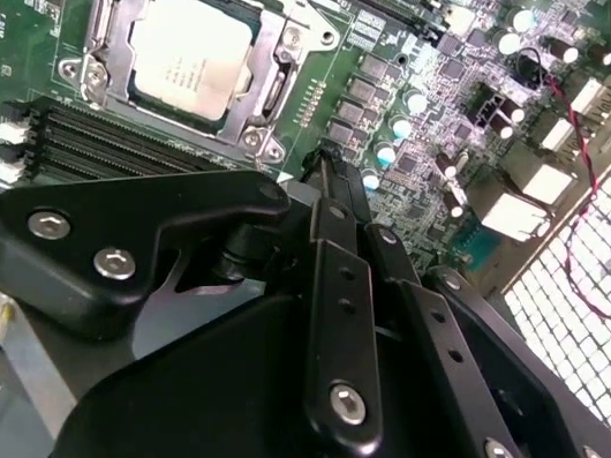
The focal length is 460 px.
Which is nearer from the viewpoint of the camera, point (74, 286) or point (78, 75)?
point (74, 286)

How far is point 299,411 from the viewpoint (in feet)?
0.206

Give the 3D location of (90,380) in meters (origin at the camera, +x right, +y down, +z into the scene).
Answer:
(-0.031, 0.022, 0.066)

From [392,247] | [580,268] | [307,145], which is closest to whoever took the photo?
[392,247]

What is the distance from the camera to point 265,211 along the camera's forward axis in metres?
0.106

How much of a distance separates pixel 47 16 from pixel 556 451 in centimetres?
21.7

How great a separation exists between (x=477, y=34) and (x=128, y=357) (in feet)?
0.582

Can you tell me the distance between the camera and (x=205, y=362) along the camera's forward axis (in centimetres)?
6.9

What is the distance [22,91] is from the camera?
0.196 meters

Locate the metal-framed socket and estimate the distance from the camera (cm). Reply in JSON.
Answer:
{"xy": [105, 22], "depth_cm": 17.4}

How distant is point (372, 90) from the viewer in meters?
0.188

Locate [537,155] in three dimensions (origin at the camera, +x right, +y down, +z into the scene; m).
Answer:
(0.098, -0.031, 0.191)

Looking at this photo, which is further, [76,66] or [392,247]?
[76,66]

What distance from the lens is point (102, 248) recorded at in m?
0.073

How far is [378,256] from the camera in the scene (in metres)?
0.116

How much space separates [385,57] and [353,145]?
4.2cm

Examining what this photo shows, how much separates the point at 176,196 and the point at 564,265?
0.158m

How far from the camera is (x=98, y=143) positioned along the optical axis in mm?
207
